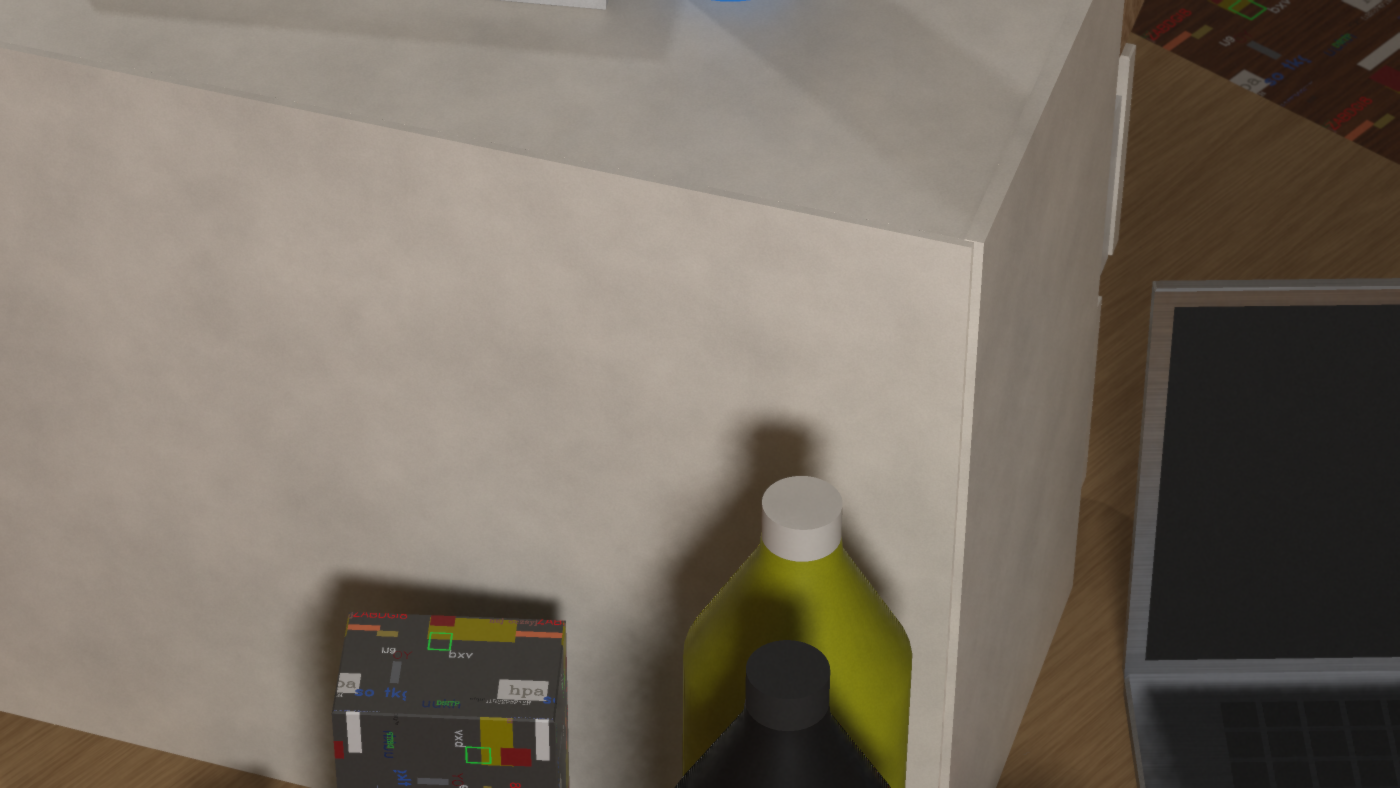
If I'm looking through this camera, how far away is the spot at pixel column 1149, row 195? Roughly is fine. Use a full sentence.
Relative to the camera, the spot at pixel column 1149, row 195 sits at a depth of 2.2 metres.
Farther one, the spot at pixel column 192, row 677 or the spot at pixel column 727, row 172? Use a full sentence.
Given the spot at pixel column 192, row 677 and the spot at pixel column 727, row 172, the farther one from the lens is the spot at pixel column 192, row 677.
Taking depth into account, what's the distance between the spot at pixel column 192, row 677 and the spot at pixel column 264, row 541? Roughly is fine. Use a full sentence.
The vector from the spot at pixel column 192, row 677 to the spot at pixel column 264, row 541 has a length of 0.1 metres.
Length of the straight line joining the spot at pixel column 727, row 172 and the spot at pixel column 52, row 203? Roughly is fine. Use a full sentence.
The Euclidean distance from the spot at pixel column 727, row 172 to the spot at pixel column 52, row 203 measures 0.3 metres.
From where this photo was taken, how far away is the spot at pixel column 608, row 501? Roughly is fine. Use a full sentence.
In camera coordinates, the spot at pixel column 608, row 501 has a depth of 1.7 metres.
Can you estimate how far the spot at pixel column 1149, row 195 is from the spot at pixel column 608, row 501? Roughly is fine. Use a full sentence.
A string stretched from the spot at pixel column 608, row 501 to the spot at pixel column 1149, row 195 would measure 0.6 metres.
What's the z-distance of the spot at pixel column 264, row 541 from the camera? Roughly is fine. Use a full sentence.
From where the picture was taken, the spot at pixel column 264, row 541 is about 1.8 metres away.
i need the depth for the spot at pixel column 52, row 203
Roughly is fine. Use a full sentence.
The depth of the spot at pixel column 52, row 203 is 1.7 metres.
